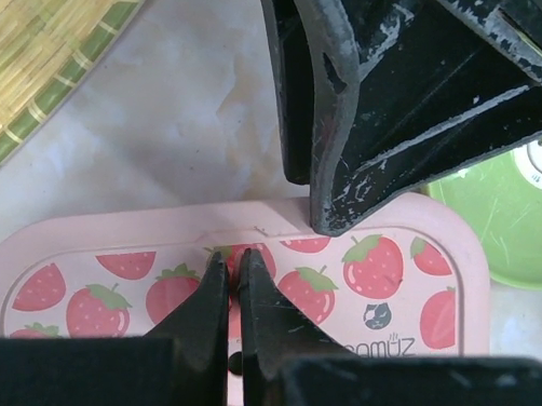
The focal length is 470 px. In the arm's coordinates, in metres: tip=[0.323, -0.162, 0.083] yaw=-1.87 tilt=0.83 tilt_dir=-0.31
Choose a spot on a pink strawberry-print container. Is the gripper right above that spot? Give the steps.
Pink strawberry-print container: at (87, 276)
Going straight down, the gripper lands at: (237, 236)
Error right in the picture ≈ -0.052 m
Error up in the picture ≈ -0.009 m
Picture right, in the arm's axes = (cos(yaw), sin(yaw)) = (cos(-1.87), sin(-1.87)) = (-0.295, -0.956)
Picture up, in the arm's axes = (-sin(yaw), cos(yaw)) = (0.956, -0.295)
Move = error right × picture right + error up × picture up = -0.052 × (-0.295, -0.956) + (-0.009) × (0.956, -0.295) = (0.007, 0.052) m
Target = tip + move = (0.323, -0.162) + (0.007, 0.052) = (0.330, -0.110) m
Length of the move = √(0.007² + 0.052²) = 0.052 m
Lined up (within 0.02 m)? 0.052 ≥ 0.02, so no
